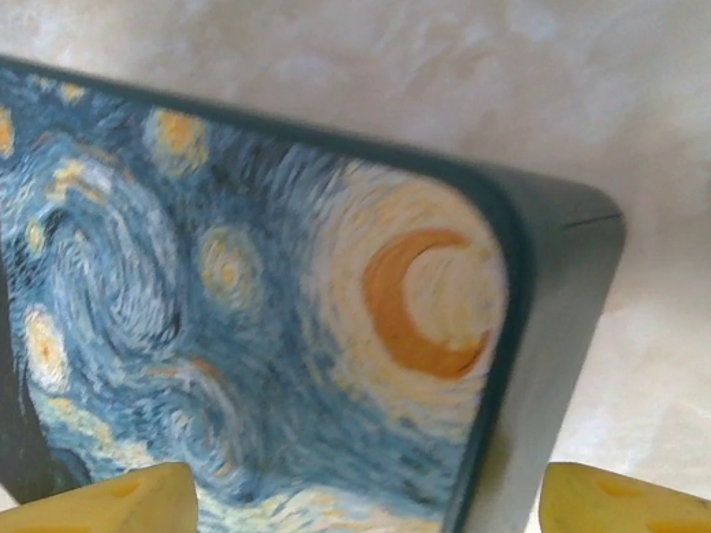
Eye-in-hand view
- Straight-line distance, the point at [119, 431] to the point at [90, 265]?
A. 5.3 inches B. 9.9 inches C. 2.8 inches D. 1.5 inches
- D. 1.5 inches
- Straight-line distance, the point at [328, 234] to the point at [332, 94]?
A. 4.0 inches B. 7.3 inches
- A. 4.0 inches
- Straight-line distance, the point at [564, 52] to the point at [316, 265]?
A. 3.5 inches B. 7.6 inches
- A. 3.5 inches
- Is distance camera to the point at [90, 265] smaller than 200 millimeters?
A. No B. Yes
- B. Yes
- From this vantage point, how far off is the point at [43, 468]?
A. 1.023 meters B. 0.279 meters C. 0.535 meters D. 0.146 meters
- D. 0.146 meters
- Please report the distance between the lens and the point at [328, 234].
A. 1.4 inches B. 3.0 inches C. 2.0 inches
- B. 3.0 inches
